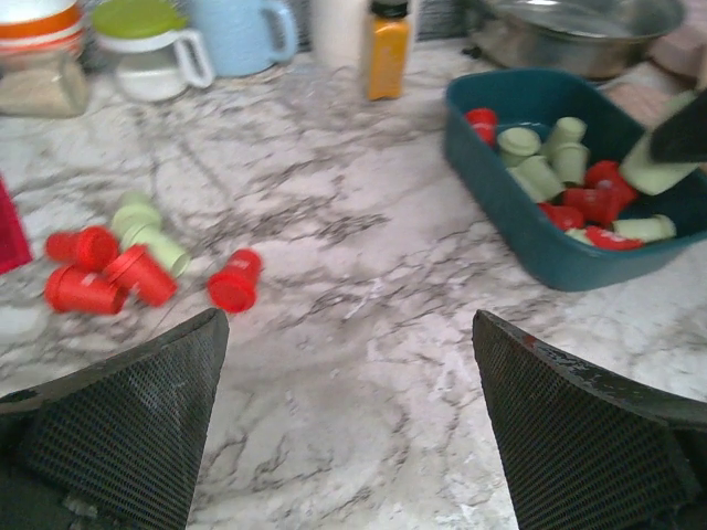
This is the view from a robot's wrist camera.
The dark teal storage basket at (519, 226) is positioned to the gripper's right.
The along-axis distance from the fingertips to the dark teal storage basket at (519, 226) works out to 16cm.
